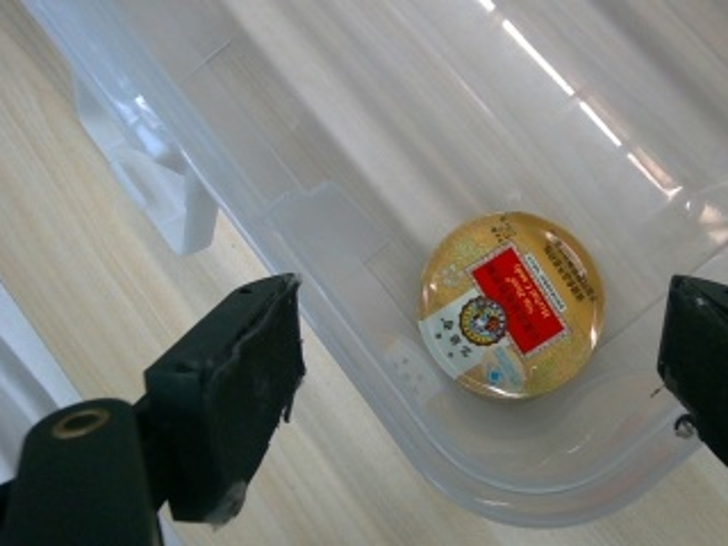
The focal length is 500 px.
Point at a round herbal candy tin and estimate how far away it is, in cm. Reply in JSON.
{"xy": [510, 305], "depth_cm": 17.9}
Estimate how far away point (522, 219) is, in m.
0.185
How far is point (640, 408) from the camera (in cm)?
20.2
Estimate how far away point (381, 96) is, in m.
0.220
